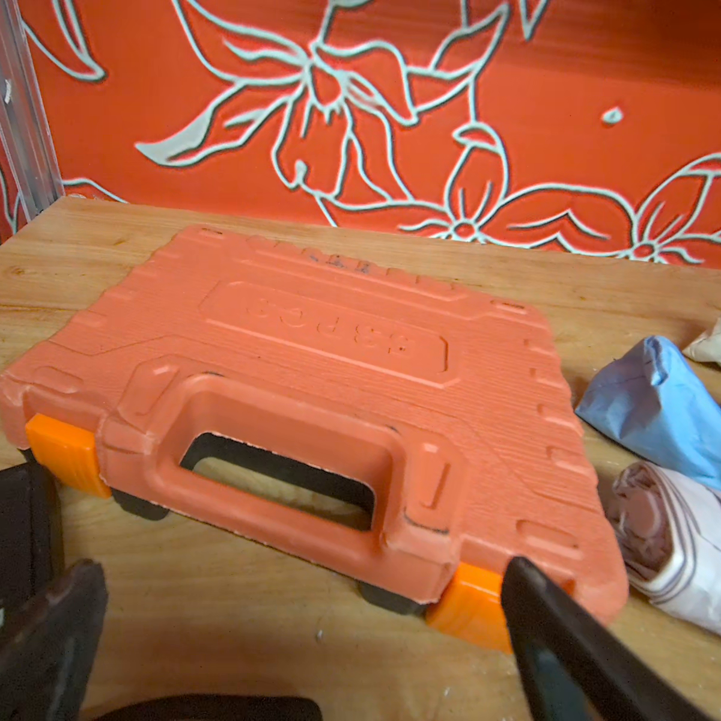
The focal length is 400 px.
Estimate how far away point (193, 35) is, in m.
0.394
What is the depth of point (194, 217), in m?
0.444
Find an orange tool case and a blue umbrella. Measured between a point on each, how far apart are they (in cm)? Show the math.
Orange tool case: pixel (349, 366), depth: about 20.6 cm
Blue umbrella: pixel (645, 404), depth: about 23.4 cm
Gap in the image plane: about 17.6 cm
Depth gap = 23.4 - 20.6 = 2.8 cm
Total distance = sqrt(gap in the image plane^2 + depth gap^2) = sqrt(17.6^2 + 2.8^2) = 17.8 cm
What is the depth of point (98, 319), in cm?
21.5
